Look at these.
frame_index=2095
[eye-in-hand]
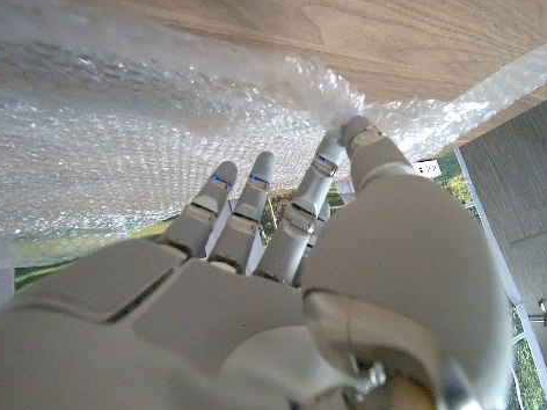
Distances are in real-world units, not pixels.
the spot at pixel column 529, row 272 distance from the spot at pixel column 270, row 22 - 81.7 inches
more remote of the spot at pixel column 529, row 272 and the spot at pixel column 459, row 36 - the spot at pixel column 529, row 272
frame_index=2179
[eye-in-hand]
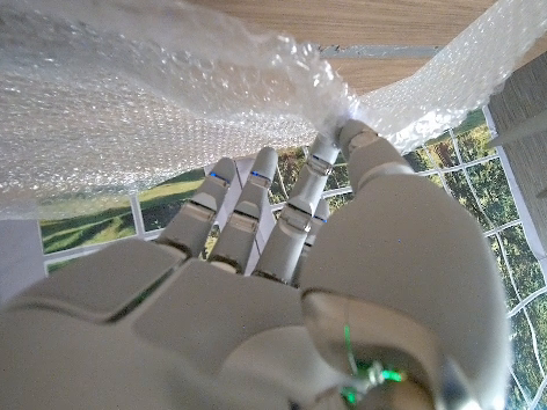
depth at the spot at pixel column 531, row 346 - 23.5 inches
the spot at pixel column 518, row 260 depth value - 25.7 inches
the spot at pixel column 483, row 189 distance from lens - 27.4 inches
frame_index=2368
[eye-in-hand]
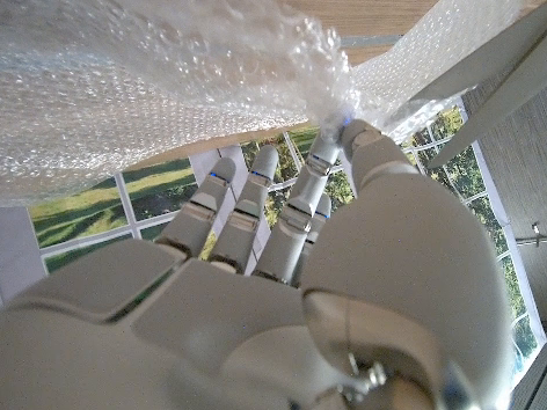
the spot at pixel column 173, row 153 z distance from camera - 18.3 inches
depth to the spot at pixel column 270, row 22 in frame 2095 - 6.8 inches
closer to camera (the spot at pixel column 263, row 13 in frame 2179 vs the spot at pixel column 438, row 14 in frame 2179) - the spot at pixel column 263, row 13 in frame 2179
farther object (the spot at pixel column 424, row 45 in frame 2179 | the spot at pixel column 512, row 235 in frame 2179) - the spot at pixel column 512, row 235 in frame 2179
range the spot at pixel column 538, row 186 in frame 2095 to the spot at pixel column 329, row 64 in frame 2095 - 71.0 inches
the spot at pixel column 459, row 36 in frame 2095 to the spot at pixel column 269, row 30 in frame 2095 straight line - 7.6 inches
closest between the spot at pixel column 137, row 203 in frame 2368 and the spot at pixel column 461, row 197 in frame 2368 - the spot at pixel column 137, row 203 in frame 2368
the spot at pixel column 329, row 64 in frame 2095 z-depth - 8.8 inches
